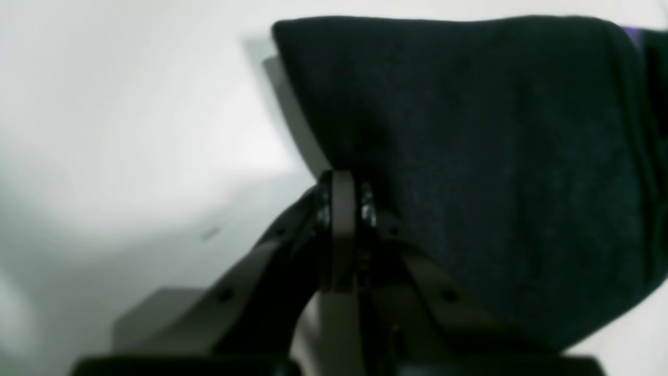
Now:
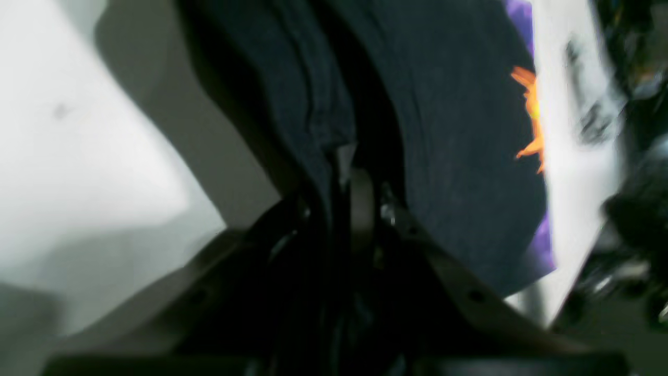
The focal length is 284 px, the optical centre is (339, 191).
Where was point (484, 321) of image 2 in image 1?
on the gripper
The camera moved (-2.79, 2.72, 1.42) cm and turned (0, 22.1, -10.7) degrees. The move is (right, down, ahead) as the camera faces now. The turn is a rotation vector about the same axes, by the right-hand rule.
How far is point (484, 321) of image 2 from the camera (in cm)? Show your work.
In image 1: it moves with the camera, so can't triangulate
Depth ≈ 5.4 cm
